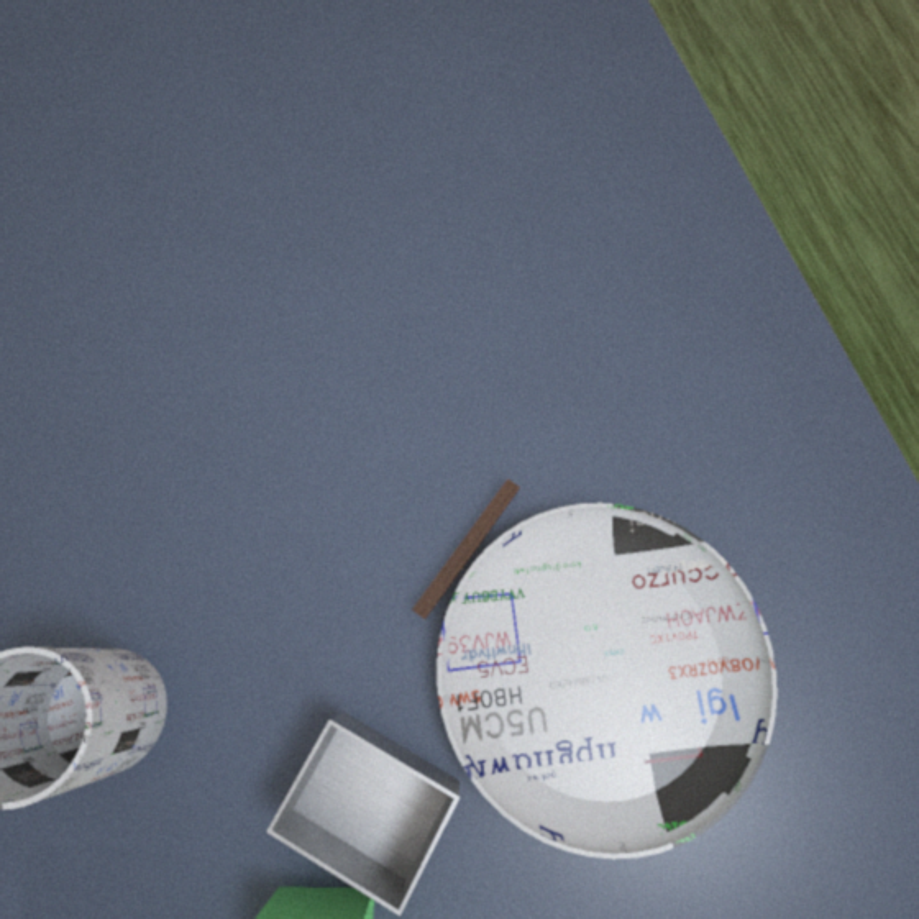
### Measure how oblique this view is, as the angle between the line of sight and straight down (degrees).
about 16°

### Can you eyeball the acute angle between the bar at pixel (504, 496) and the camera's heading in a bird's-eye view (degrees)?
about 35°

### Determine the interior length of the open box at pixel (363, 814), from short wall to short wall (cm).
about 6.6 centimeters

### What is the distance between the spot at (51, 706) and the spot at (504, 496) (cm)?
about 26.5 centimeters

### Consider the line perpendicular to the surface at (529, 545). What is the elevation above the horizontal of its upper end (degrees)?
about 61°

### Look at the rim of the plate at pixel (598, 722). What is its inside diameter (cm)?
about 17.0 centimeters

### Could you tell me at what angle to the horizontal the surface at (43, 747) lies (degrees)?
about 89°

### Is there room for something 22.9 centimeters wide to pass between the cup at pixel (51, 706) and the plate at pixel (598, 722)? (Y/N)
N

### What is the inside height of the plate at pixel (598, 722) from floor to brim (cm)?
about 1.6 centimeters

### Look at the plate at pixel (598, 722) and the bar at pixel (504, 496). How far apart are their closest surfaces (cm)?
about 0.8 centimeters

